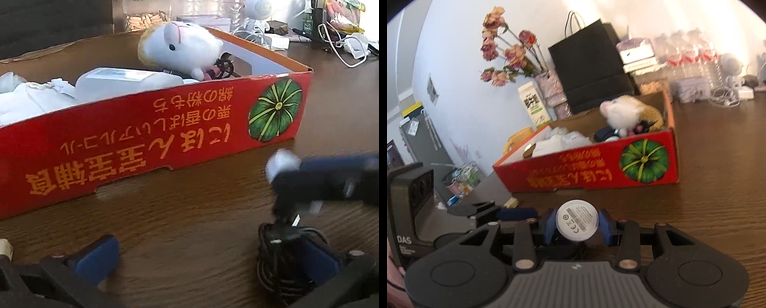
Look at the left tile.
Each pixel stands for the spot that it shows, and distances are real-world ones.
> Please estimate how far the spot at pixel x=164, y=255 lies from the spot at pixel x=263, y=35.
56.7 cm
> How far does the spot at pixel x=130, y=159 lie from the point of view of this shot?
19.1 cm
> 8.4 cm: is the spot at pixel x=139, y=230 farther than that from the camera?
yes
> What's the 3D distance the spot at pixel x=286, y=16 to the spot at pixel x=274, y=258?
79.3 cm
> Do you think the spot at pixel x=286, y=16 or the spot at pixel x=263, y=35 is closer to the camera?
the spot at pixel x=263, y=35
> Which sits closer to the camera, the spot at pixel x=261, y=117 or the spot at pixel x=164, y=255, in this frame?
the spot at pixel x=164, y=255
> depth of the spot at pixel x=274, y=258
12.4 cm
